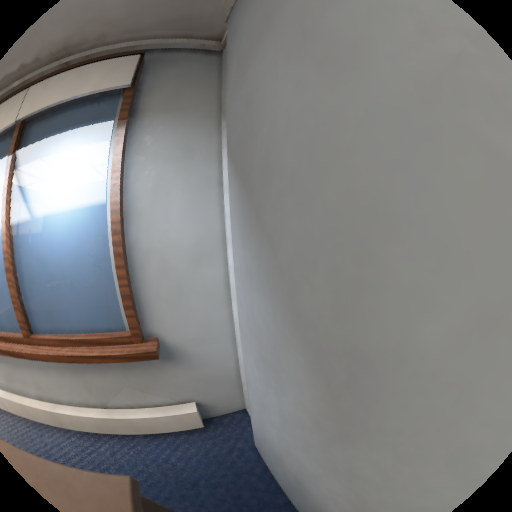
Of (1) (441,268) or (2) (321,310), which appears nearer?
(1) (441,268)

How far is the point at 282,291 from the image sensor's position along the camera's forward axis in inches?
14.33

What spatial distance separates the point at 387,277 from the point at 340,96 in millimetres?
216

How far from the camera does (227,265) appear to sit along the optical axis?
101.8 centimetres

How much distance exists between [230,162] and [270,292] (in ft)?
1.431

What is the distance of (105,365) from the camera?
2.534 feet

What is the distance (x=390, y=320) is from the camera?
0.512 ft

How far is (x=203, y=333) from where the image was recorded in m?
1.001

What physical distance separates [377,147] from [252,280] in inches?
16.63

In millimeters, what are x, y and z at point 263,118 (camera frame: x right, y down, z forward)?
(16, -295, 344)

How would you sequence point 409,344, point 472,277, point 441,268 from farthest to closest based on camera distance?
point 409,344
point 441,268
point 472,277

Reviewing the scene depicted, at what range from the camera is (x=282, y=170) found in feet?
1.027

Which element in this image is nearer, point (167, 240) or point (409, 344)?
point (409, 344)

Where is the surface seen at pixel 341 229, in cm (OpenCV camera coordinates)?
(10.1, -3.1, 21.3)

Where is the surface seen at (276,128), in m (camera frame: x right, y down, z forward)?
(0.038, -0.238, 0.307)

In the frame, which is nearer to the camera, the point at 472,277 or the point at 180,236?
the point at 472,277

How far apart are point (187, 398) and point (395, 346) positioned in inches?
52.88

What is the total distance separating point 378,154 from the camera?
0.479 feet

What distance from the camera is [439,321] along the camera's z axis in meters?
0.105

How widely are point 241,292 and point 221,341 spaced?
60.0 centimetres

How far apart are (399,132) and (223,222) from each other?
0.919 m

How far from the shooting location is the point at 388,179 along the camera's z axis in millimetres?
143

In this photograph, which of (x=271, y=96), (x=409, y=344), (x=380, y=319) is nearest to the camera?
(x=409, y=344)
